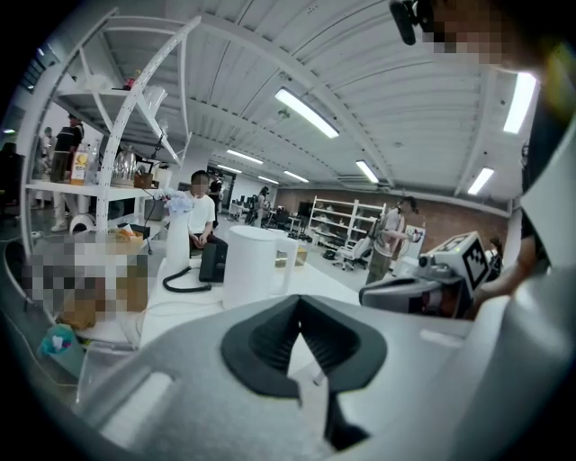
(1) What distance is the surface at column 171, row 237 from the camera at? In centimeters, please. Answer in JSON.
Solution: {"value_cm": 39.5}
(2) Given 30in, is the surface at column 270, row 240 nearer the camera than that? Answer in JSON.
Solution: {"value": true}
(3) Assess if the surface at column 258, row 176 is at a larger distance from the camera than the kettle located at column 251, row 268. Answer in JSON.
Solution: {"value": true}
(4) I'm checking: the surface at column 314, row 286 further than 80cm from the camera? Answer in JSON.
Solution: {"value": false}
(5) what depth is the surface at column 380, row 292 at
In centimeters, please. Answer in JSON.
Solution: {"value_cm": 14.8}
